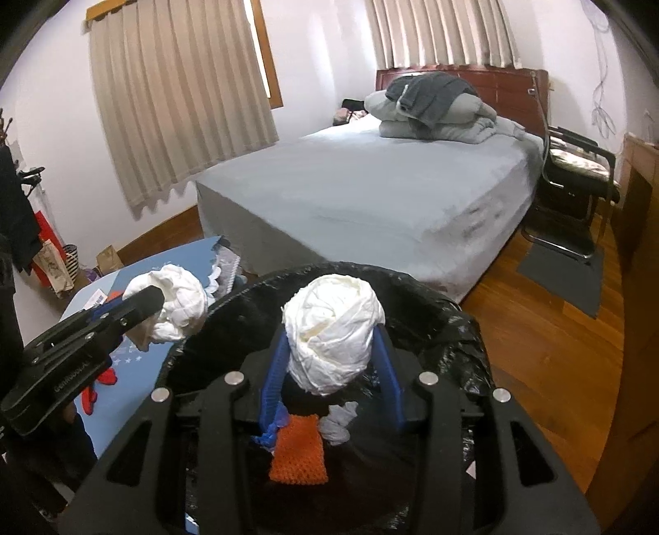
Depth-wise, of point (452, 204) and point (482, 105), the nearer is point (452, 204).
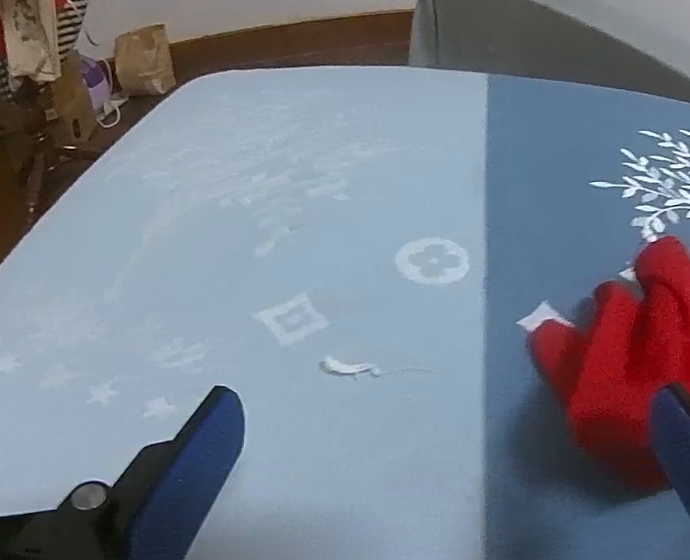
Depth-wise, of point (529, 26) and point (536, 91), the nearer is point (536, 91).
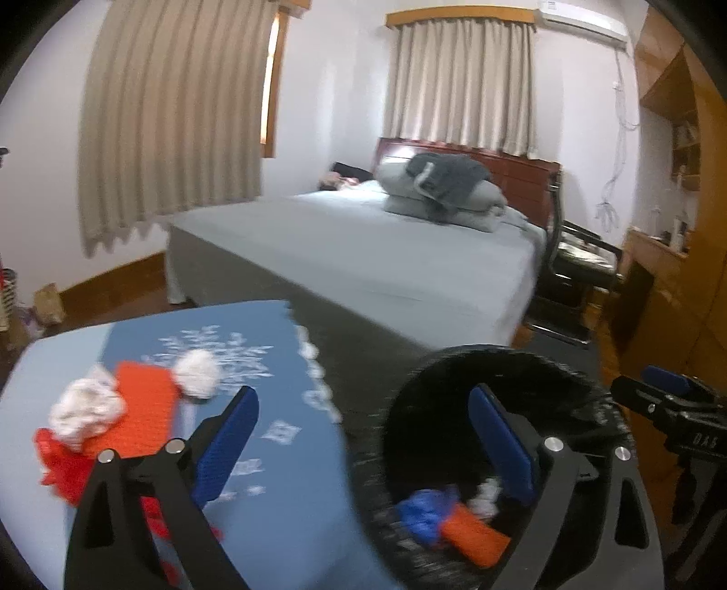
Depth-wise, of point (329, 202) and point (513, 237), the nearer is point (513, 237).
